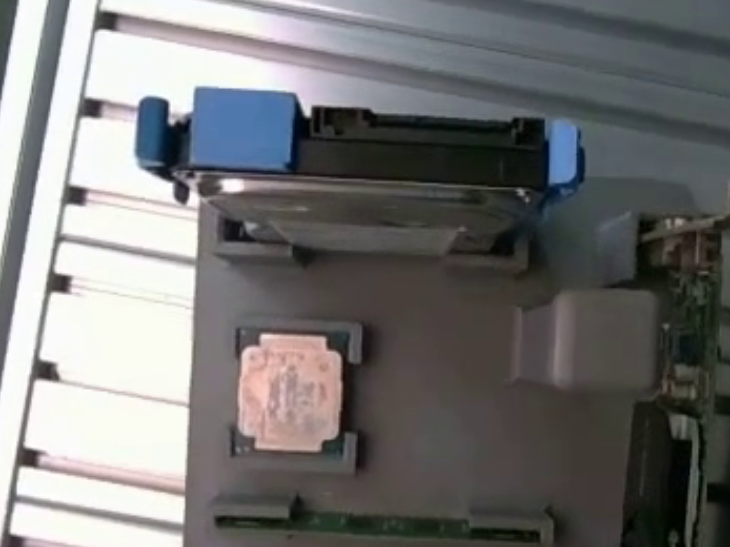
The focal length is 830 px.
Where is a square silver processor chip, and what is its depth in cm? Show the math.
Location: (287, 371)
Edge pixels: (290, 335), (290, 451)
Span in pixels = 451 - 335 = 116 px
Actual span ≈ 4.9 cm
Distance from the camera = focal length * actual span / span in pixels = 830 * 4.9 / 116 = 35.1 cm
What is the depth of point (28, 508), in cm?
37.2
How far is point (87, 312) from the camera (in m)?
0.370
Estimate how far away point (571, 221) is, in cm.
36.3
